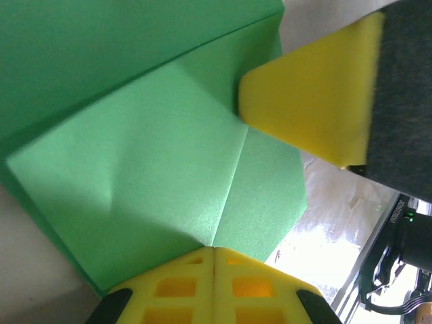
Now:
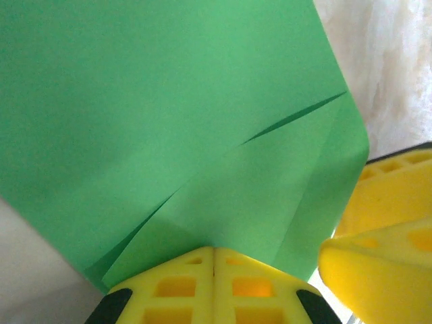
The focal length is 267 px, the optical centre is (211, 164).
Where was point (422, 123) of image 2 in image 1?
hidden
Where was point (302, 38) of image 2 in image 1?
out of view
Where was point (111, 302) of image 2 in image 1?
on the gripper
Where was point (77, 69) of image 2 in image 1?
out of view
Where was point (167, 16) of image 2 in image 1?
out of view
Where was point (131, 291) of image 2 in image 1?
on the gripper
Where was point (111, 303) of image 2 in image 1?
on the gripper
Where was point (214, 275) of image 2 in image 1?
on the gripper
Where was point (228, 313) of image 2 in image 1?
on the gripper
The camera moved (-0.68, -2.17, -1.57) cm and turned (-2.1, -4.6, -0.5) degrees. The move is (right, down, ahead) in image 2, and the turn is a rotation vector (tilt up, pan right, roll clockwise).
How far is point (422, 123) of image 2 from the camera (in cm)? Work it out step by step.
In image 1: hidden, so can't triangulate
Depth by eye ≈ 23.1 cm
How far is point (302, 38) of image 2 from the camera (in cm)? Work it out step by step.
In image 1: out of view, so can't triangulate
Depth by eye ≈ 10.1 cm
